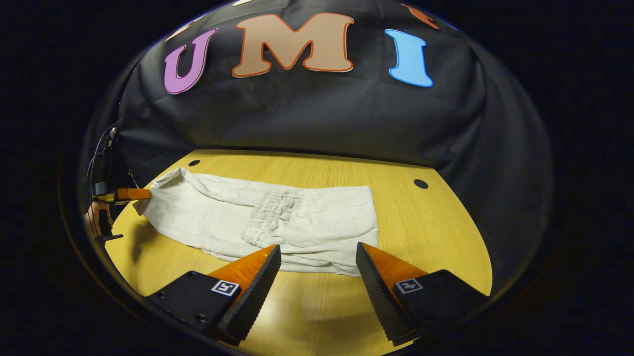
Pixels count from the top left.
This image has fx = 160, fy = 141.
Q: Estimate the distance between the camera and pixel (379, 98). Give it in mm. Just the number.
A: 418
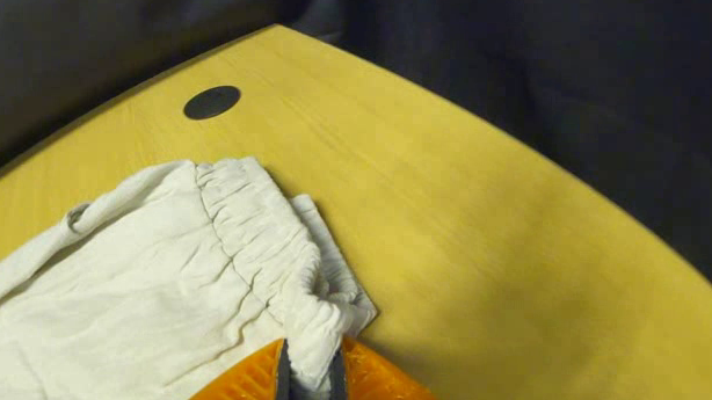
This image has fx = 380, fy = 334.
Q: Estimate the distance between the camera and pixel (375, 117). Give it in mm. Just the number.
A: 277
